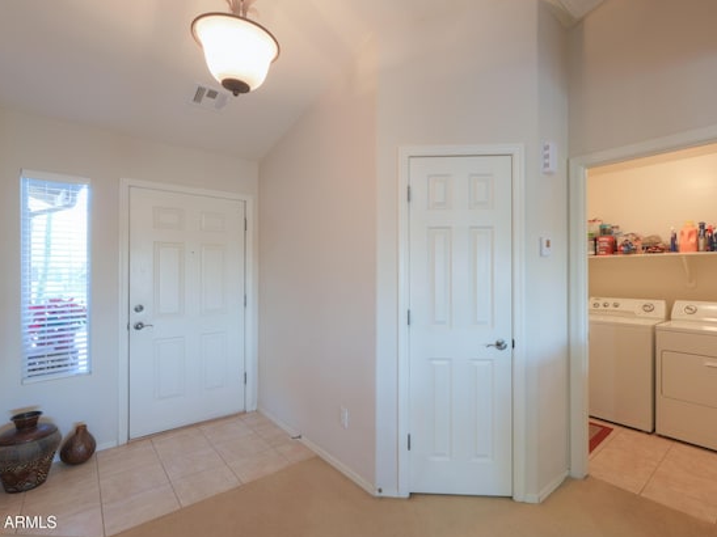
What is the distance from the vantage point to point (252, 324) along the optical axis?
364 cm

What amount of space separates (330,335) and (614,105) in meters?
2.40

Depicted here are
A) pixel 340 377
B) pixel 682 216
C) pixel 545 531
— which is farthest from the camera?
pixel 682 216

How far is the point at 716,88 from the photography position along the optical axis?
1.65 meters

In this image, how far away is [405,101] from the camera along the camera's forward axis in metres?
2.12

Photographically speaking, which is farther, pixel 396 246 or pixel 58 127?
pixel 58 127

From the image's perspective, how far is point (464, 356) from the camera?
2.06 meters

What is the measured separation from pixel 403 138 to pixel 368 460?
6.70 ft

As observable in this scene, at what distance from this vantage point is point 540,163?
2026 millimetres

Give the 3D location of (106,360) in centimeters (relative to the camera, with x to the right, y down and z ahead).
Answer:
(-200, 74, 293)

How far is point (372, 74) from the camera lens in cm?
219

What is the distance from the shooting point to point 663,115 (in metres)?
1.83

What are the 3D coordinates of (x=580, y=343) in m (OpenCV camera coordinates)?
(1.48, 0.50, 2.20)

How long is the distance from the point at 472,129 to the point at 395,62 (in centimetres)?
64

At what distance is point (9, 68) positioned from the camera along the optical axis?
2.25 meters

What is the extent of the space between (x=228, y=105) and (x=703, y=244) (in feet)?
13.2

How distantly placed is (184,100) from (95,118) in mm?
704

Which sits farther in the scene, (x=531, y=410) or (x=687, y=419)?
(x=687, y=419)

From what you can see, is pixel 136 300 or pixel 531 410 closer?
pixel 531 410

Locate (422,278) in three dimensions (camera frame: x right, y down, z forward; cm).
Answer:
(40, 6, 210)

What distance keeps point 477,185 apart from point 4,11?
2664 mm

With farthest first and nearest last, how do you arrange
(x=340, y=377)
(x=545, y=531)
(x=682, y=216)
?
(x=682, y=216) > (x=340, y=377) > (x=545, y=531)

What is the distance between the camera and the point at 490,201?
203 cm
